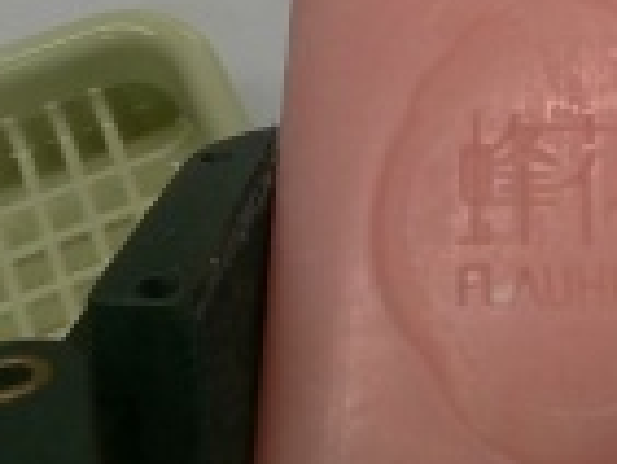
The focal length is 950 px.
the surface at [352, 159] camera range	7.4 centimetres
lens-to-surface at [444, 439] distance	6.9 centimetres
larger camera distance the surface at [361, 67] or the surface at [6, 172]	the surface at [6, 172]
deeper object, the surface at [466, 435] vs the surface at [15, 80]	the surface at [15, 80]
the surface at [238, 85] z distance from camera	22.2 centimetres
real distance the surface at [6, 172] to the surface at [352, 159]	14.0 centimetres
